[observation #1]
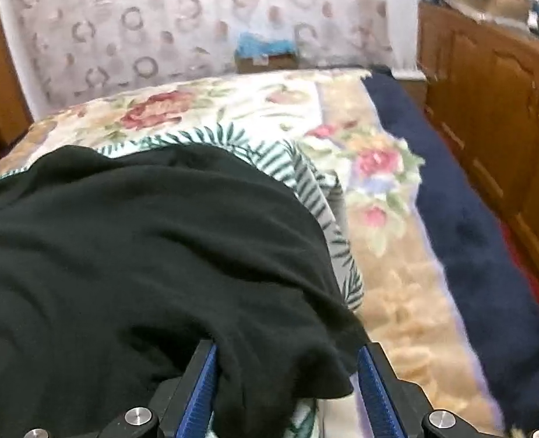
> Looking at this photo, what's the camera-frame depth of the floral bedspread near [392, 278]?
It's roughly 489 mm from the lens.
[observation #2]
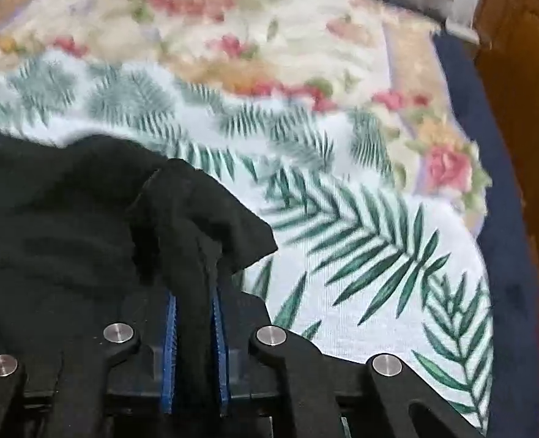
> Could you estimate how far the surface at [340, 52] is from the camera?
Looks like 815 mm.
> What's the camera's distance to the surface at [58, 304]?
130 mm, roughly.
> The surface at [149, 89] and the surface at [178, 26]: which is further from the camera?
The surface at [178, 26] is further away.
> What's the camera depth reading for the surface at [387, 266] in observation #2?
Roughly 186 mm.
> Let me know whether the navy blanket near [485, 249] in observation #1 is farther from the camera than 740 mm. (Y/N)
N
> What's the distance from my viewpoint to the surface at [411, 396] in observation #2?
It's 66 mm away.
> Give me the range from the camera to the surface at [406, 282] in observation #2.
It's about 183 mm away.
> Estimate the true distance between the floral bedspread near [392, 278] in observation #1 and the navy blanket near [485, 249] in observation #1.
I'd say 182 mm.
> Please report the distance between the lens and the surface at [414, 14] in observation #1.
Maybe 1694 mm.
